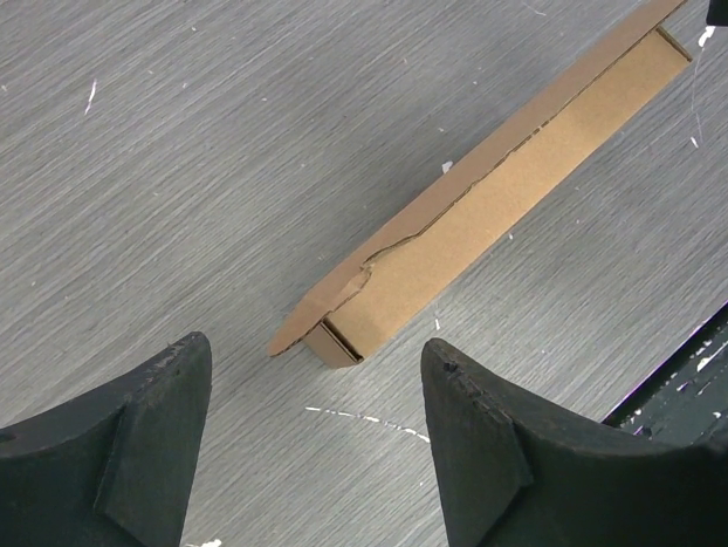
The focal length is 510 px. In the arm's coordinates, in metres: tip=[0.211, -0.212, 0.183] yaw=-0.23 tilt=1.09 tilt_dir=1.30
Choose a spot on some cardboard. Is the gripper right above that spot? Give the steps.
Cardboard: at (424, 246)
Spot straight below the gripper: (297, 370)
Error right in the picture ≈ 0.043 m
Error up in the picture ≈ 0.040 m
Picture right, in the arm's axes = (cos(yaw), sin(yaw)) = (cos(-0.23), sin(-0.23)) = (0.974, -0.228)
Picture up, in the arm's axes = (-sin(yaw), cos(yaw)) = (0.228, 0.974)
Move = error right * picture right + error up * picture up = 0.043 * (0.974, -0.228) + 0.040 * (0.228, 0.974) = (0.051, 0.029) m
Target = tip + move = (0.211, -0.212) + (0.051, 0.029) = (0.262, -0.183) m
Length of the move = sqrt(0.051^2 + 0.029^2) = 0.059 m
Lined up (within 0.02 m)? 0.059 >= 0.02, so no
